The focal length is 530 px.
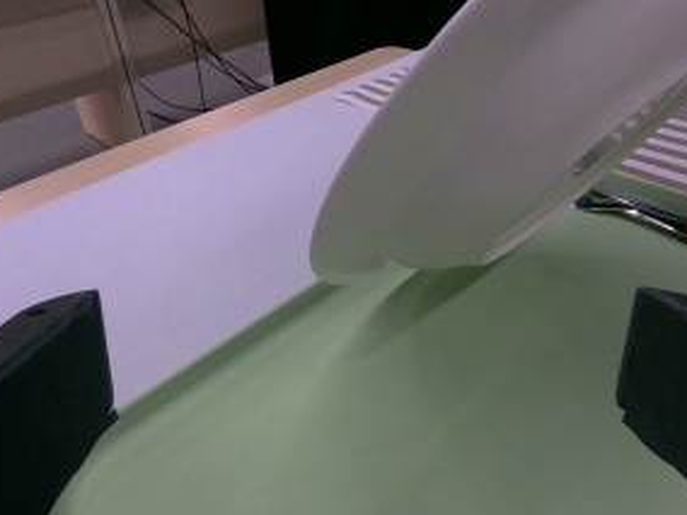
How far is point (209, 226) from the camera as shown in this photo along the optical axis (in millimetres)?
363

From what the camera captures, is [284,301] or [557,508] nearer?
[557,508]

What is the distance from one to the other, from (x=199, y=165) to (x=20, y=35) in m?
0.97

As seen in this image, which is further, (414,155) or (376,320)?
(376,320)

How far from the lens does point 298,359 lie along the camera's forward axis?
26.2 centimetres

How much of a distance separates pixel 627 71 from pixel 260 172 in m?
0.30

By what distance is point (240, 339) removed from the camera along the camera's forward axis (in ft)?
0.87

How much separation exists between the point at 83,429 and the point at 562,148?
0.16m

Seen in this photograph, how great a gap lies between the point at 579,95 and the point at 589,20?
0.02 meters

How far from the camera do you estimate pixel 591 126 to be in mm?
178

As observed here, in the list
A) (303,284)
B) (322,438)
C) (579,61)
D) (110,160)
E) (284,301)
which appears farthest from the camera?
(110,160)

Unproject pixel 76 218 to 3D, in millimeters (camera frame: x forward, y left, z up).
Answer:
(377, 196, 28)

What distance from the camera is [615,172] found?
0.37 meters

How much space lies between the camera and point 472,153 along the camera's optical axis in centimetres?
17.3

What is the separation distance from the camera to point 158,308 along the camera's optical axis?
0.974 ft

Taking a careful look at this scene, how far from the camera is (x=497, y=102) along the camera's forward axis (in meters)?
0.16

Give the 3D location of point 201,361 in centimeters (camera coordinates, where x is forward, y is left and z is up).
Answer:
(25.1, 6.9, -5.1)

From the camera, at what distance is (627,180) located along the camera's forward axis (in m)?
0.36

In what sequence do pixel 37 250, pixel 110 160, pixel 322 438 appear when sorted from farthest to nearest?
pixel 110 160, pixel 37 250, pixel 322 438

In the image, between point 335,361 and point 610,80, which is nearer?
point 610,80

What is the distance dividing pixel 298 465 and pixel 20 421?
0.549ft

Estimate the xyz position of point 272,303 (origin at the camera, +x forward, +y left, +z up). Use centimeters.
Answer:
(29.8, 4.1, -2.6)

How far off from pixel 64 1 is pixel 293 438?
4.130 feet
